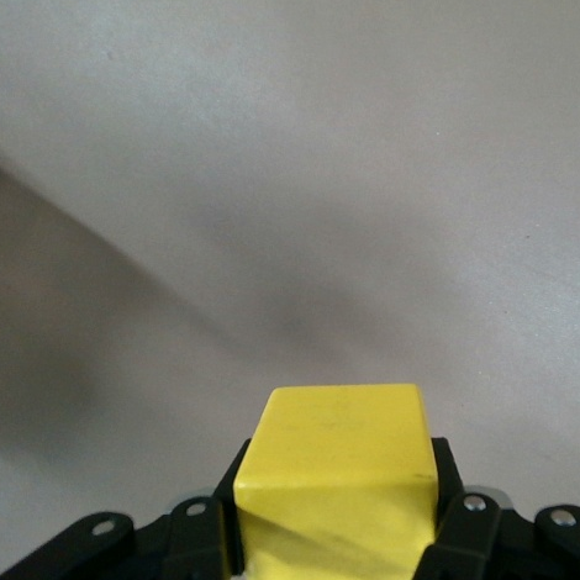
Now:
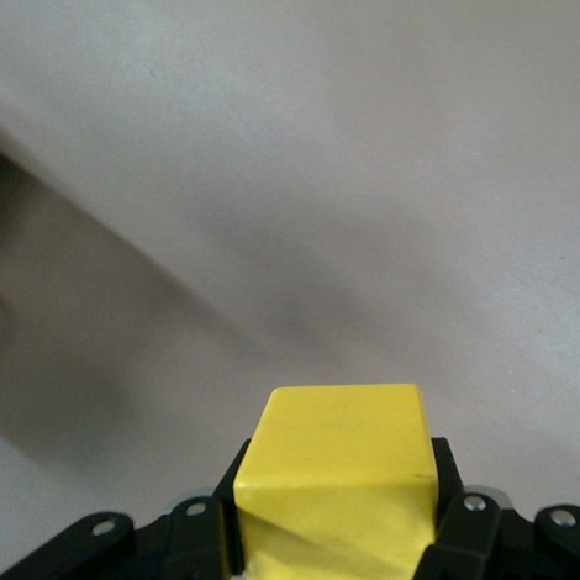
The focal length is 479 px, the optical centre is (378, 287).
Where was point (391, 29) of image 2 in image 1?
[352, 7]
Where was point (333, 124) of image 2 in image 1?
[295, 105]
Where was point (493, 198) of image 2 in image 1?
[457, 178]
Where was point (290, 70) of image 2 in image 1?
[250, 51]
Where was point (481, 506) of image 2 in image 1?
on the gripper
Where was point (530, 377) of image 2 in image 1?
[497, 357]
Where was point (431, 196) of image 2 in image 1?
[395, 177]
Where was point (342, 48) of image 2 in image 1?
[302, 28]
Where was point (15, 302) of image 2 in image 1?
out of view
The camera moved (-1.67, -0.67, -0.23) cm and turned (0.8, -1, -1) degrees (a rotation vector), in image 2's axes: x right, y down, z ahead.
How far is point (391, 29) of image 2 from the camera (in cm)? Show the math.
Same point in image 1: (352, 7)
Lens distortion: small
Corrected for the turn = (352, 7) rotated by (-0.8, 1, 1) degrees = (365, 16)
Parallax in x = 365 − 391 = -26 px
Pixels from centre = 365 − 378 = -13 px
Depth = (focal length × move right − pixels from centre × move ahead) ÷ parallax = (479 × (-1.67) − (-13) × (-0.23)) ÷ (-26) = (-799.93 − 2.99) ÷ (-26) = -802.92 ÷ (-26) = 30.9 cm
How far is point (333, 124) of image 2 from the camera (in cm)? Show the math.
Same point in image 1: (295, 105)
Lens distortion: small
Corrected for the turn = (295, 105) rotated by (-0.8, 1, 1) degrees = (307, 112)
Parallax in x = 307 − 333 = -26 px
Pixels from centre = 307 − 378 = -71 px
Depth = (focal length × move right − pixels from centre × move ahead) ÷ parallax = (479 × (-1.67) − (-71) × (-0.23)) ÷ (-26) = (-799.93 − 16.33) ÷ (-26) = -816.26 ÷ (-26) = 31.4 cm
